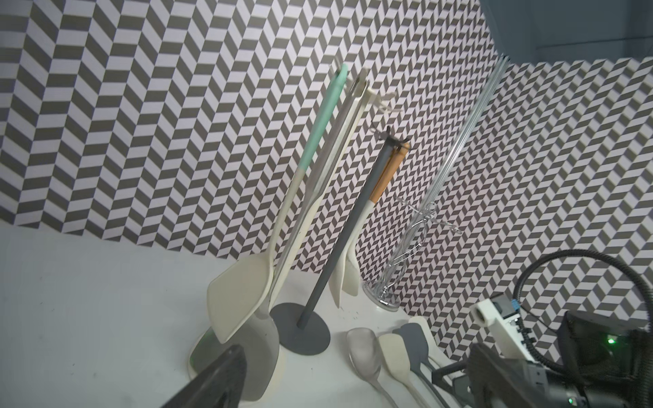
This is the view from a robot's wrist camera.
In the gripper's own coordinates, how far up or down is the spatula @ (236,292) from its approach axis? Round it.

The gripper should go 12 centimetres down.

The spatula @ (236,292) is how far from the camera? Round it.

I'd estimate 28 centimetres.

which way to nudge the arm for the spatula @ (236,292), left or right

Looks like left.

